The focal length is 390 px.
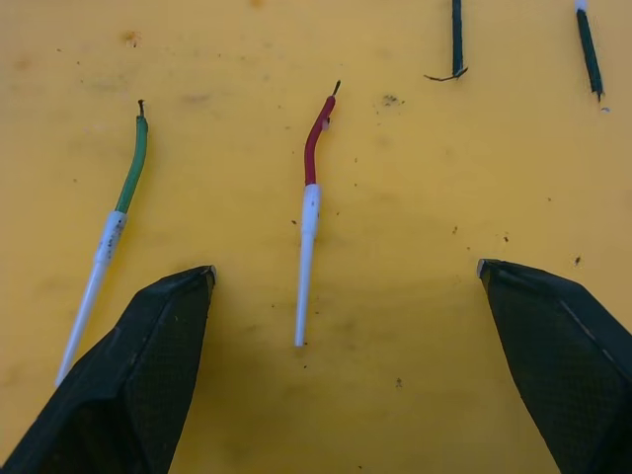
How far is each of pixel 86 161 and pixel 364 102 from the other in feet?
0.29

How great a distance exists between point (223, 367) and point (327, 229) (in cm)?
4.5

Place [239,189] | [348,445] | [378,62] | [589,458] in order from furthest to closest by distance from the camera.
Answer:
1. [378,62]
2. [239,189]
3. [348,445]
4. [589,458]

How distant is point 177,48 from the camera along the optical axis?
13.7cm

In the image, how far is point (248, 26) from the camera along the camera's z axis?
0.14 metres

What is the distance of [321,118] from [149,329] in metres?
0.08

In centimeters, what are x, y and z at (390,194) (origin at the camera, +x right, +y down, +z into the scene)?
(2.2, -1.2, 11.3)

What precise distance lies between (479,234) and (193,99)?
0.10 metres

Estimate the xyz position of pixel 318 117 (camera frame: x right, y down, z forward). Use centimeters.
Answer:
(0.1, -3.8, 12.4)

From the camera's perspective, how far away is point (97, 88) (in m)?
0.13

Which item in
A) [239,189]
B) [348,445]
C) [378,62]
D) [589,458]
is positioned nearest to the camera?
[589,458]

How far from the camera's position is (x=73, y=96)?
12.7 cm

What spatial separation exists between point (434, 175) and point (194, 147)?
72 millimetres

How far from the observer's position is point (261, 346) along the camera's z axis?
98 mm

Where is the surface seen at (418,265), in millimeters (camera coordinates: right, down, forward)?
(28, 8, 105)

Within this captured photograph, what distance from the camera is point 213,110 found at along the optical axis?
122mm

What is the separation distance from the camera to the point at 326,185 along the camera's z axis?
116mm

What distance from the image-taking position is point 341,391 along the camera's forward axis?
0.09 meters

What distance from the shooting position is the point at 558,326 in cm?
7.4

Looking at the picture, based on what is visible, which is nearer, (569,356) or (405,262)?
(569,356)

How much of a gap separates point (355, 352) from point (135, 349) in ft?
0.18

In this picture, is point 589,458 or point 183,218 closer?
point 589,458

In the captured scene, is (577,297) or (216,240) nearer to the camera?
(577,297)
